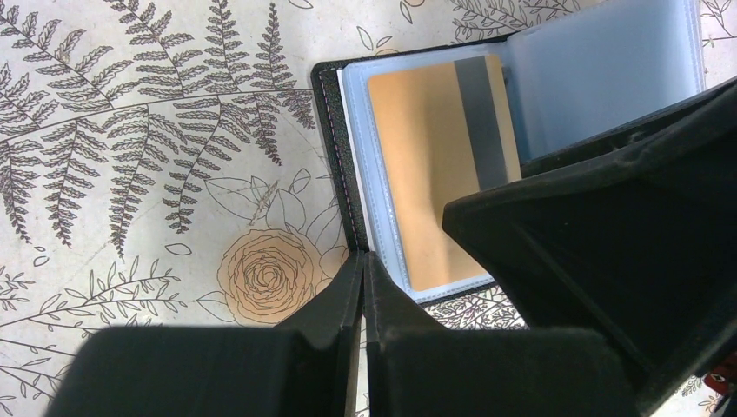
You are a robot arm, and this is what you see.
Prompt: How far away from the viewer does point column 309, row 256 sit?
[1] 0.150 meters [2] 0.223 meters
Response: [1]

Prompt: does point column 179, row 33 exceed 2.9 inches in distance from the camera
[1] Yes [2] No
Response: [1]

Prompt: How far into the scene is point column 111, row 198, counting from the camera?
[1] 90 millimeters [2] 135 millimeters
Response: [2]

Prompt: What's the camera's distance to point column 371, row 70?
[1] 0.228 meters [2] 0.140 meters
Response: [2]

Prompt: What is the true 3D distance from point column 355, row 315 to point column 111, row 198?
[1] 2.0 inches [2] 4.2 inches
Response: [2]

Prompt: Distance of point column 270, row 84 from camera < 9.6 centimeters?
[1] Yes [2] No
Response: [2]

